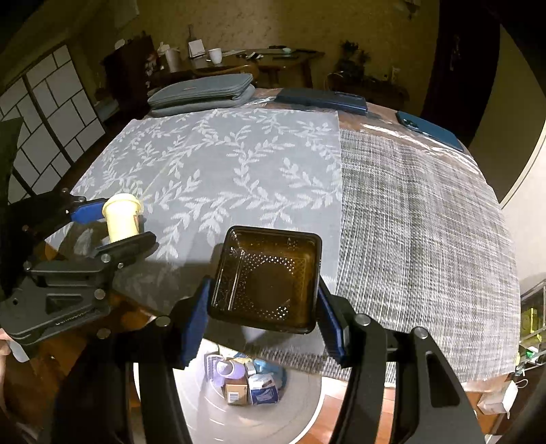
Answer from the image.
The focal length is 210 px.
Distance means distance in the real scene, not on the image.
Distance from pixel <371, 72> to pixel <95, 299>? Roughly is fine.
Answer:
That's roughly 181 cm.
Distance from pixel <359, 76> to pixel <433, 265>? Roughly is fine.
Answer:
I'd say 158 cm.
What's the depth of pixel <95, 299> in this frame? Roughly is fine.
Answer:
Depth: 8 cm.
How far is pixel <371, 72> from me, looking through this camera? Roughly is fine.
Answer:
That's 108 cm.
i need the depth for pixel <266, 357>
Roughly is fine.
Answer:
Maybe 12 cm.
